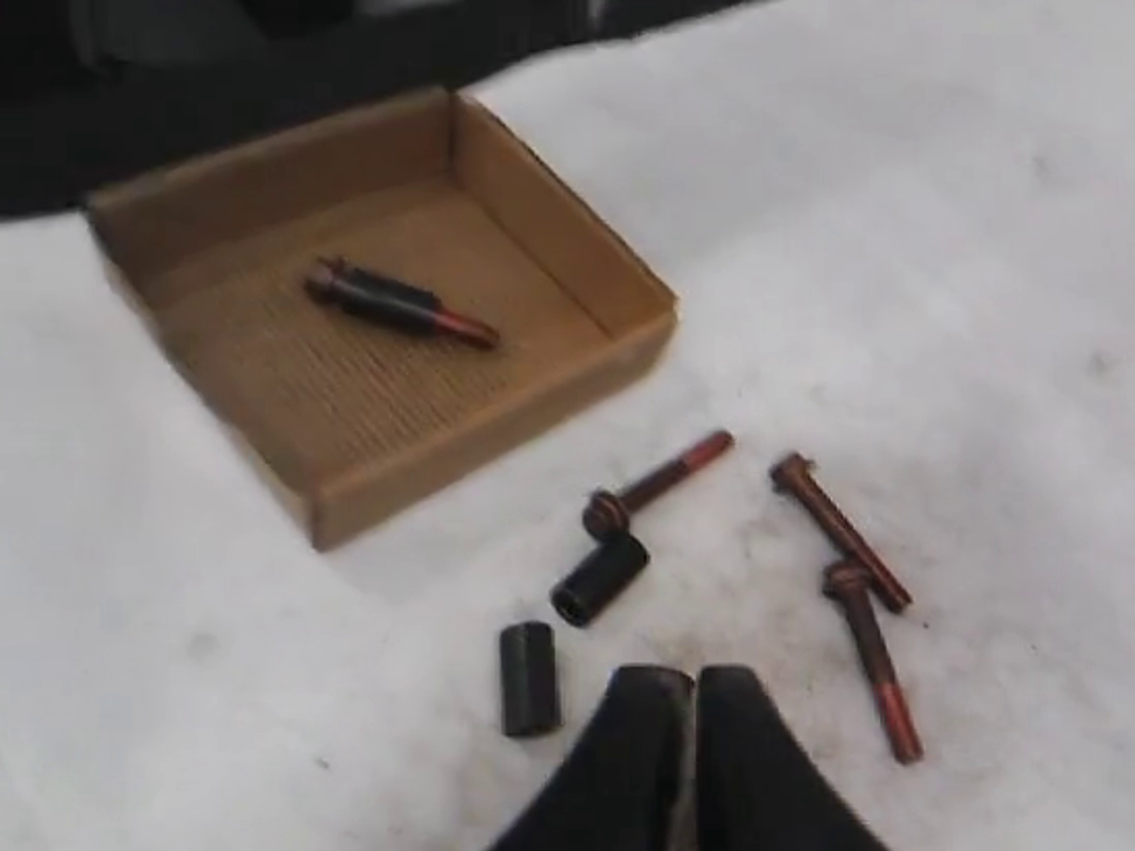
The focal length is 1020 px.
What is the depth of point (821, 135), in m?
0.549
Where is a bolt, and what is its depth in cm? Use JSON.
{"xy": [875, 657], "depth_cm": 35.9}
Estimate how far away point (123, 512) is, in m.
0.336
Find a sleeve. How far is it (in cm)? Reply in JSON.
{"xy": [529, 678], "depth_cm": 32.0}
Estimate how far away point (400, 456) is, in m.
0.329
